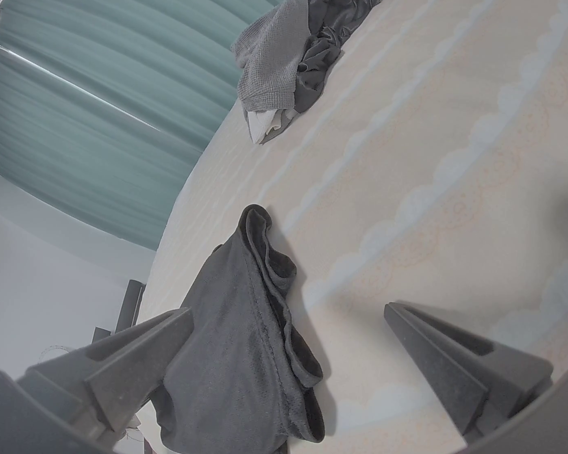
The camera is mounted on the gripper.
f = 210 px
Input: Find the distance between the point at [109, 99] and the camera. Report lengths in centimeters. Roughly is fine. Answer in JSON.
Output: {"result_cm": 113}
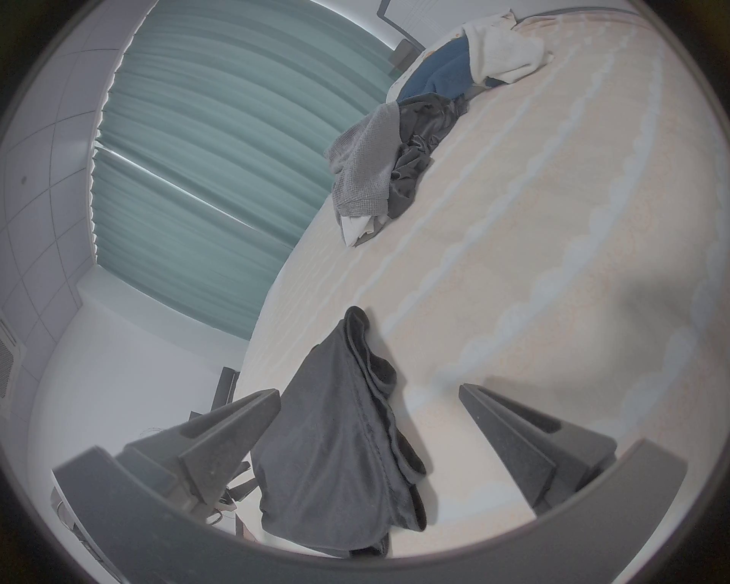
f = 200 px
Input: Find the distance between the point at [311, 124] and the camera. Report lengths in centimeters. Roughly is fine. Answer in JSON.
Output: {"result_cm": 107}
